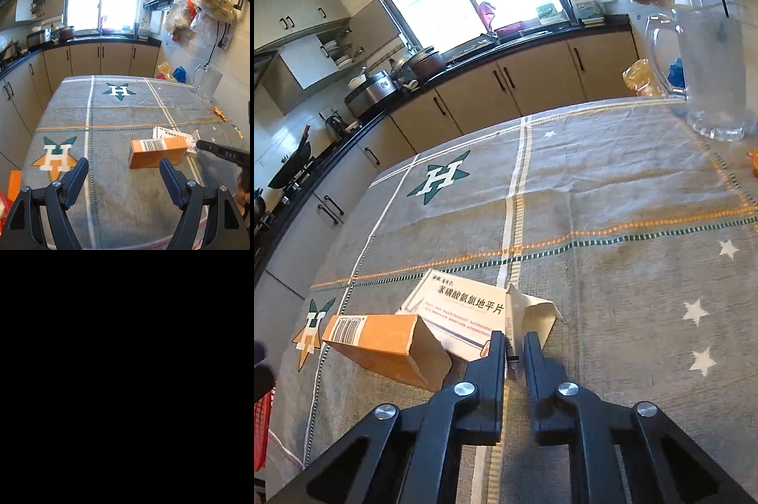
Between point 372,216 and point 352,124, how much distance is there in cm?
149.6

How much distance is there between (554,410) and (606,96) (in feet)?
4.675

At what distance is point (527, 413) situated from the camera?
0.390 ft

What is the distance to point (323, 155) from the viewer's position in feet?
4.189

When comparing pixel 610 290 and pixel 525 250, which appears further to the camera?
pixel 525 250

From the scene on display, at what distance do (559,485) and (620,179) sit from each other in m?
0.228

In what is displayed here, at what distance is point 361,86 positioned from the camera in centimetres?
111.4

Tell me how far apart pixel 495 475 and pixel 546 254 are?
0.492 ft

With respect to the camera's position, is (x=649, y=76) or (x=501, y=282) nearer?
(x=501, y=282)

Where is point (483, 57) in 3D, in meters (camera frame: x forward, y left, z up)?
(1.032, 0.116, 1.007)

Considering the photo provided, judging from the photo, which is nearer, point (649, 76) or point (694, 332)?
point (694, 332)

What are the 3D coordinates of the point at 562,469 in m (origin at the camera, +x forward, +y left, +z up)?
(0.092, -0.028, -0.109)

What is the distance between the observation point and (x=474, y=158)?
1.093 feet

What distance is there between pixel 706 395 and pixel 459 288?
17.0 centimetres

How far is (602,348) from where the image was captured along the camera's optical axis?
12.6cm

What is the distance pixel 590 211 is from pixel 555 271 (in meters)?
0.060

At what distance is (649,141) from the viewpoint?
220 mm

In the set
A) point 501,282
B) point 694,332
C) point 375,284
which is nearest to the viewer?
point 694,332

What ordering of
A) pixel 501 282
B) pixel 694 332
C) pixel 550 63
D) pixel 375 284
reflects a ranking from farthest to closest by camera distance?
pixel 550 63, pixel 375 284, pixel 501 282, pixel 694 332

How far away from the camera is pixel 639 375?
108 mm

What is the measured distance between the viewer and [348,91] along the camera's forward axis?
1.499 metres

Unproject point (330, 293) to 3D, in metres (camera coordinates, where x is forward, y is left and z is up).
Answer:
(0.278, 0.235, -0.051)

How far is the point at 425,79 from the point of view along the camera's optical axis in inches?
54.99
